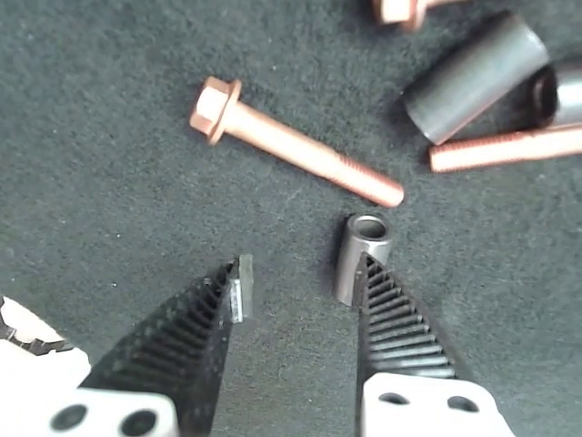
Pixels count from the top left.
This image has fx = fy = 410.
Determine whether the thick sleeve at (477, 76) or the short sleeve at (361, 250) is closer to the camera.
the thick sleeve
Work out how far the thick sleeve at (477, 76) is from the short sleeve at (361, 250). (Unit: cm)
6.2 centimetres
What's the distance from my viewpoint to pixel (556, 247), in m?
0.133 metres
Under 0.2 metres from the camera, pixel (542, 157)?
yep
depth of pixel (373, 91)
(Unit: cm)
11.5 centimetres
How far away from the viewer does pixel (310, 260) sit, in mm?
153 millimetres
